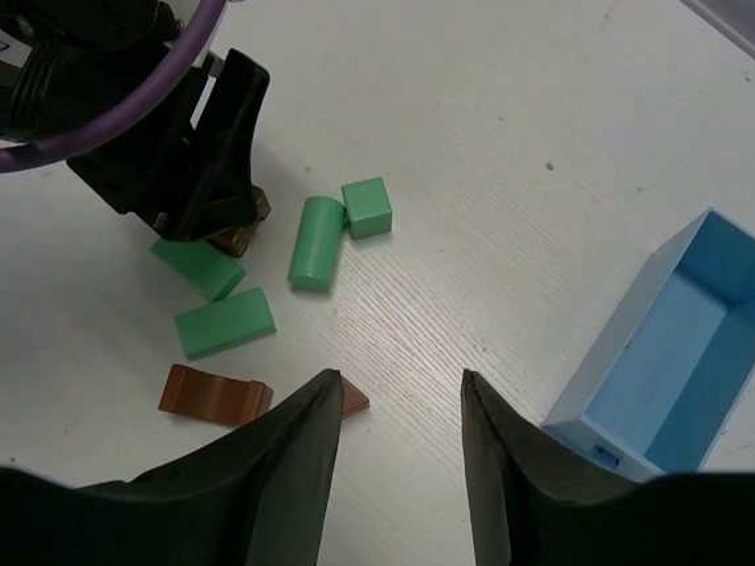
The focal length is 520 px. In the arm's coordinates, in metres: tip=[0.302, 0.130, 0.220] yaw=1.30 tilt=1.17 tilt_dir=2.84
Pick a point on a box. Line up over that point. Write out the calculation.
Box: at (688, 345)
Where the gripper would land: (387, 437)
Offset right in the image ≈ 0.219 m
Offset up in the image ≈ 0.070 m
Image right, in the arm's axes = (cos(yaw), sin(yaw)) = (cos(1.30), sin(1.30)) = (0.267, 0.964)
Image up, in the arm's axes = (-sin(yaw), cos(yaw)) = (-0.964, 0.267)
Move = offset right × image right + offset up × image up = 0.219 × (0.267, 0.964) + 0.070 × (-0.964, 0.267) = (-0.009, 0.230) m
New position = tip + move = (0.302, 0.130) + (-0.009, 0.230) = (0.293, 0.360) m
Distance to move = √((-0.009)² + 0.230²) = 0.230 m
Lined up to begin with (within 0.02 m)? 0.230 ≥ 0.02, so no
